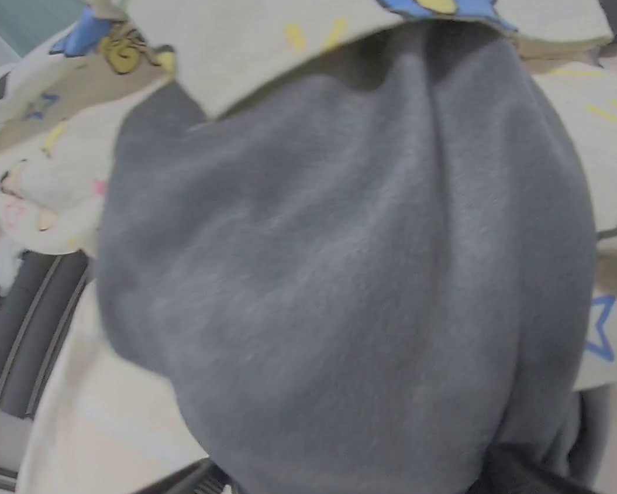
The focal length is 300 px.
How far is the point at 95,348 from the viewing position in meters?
0.284

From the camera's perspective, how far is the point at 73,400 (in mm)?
251

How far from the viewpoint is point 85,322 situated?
1.172ft

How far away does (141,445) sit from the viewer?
0.152 meters

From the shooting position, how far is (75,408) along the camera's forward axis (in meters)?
0.237

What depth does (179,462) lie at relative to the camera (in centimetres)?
12.9

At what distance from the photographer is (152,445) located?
0.147 meters

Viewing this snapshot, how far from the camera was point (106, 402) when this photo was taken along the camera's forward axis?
0.675ft
